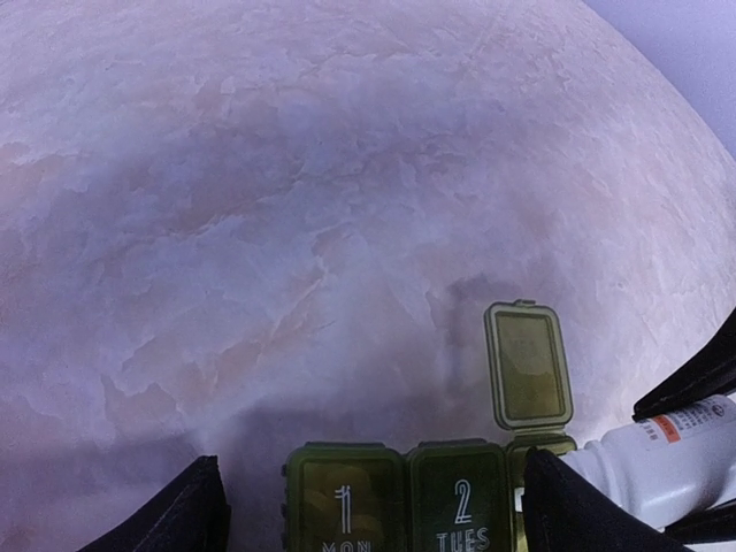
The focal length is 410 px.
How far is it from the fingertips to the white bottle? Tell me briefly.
Distance from the fingertips to the white bottle: 2.9 in.
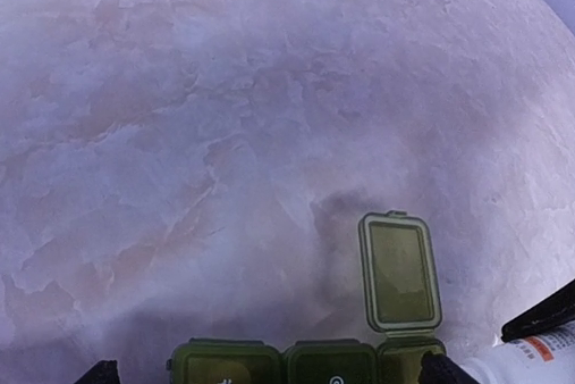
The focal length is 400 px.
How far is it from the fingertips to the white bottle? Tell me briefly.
Distance from the fingertips to the white bottle: 3.1 in.
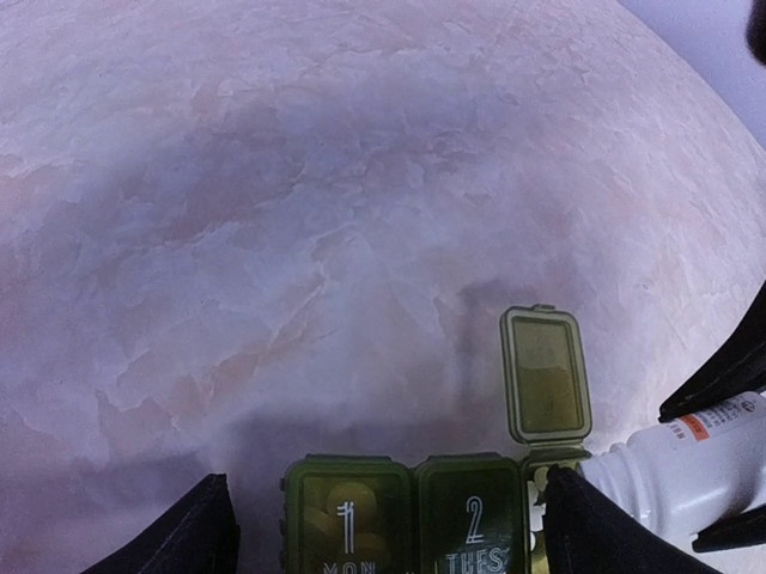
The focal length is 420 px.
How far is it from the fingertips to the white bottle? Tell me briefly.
Distance from the fingertips to the white bottle: 2.8 in.
